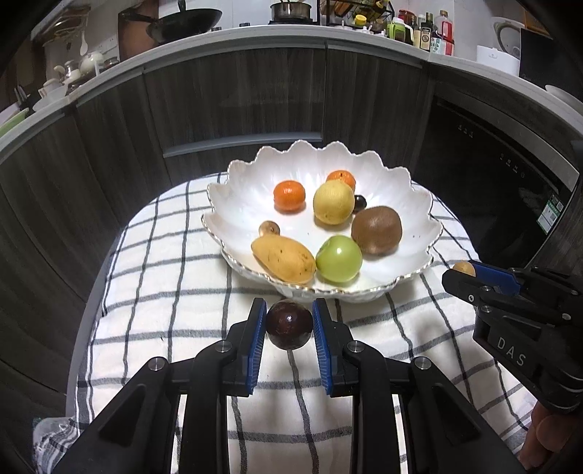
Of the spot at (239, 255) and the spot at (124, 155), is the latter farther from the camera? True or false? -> True
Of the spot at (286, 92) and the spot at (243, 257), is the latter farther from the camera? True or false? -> False
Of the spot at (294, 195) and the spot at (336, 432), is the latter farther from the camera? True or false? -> False
